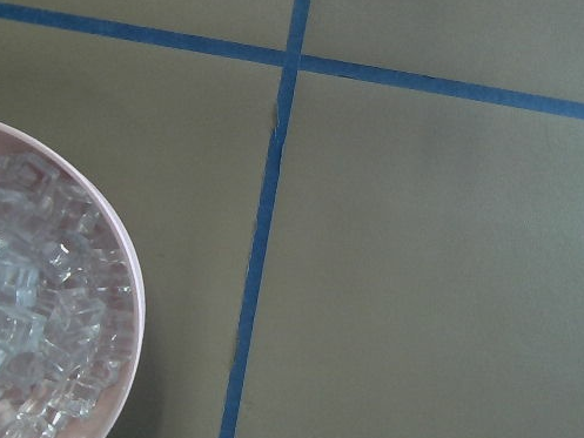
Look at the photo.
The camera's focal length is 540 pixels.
Estimate, in the real 3D scene, the distance from the surface at <73, 429> to the surface at <402, 285>. 8.6 in.
What distance separates the surface at <95, 81> from the camera? 13.9 in.
Give the depth of the surface at <196, 55> relative to the camera. 13.9 in.
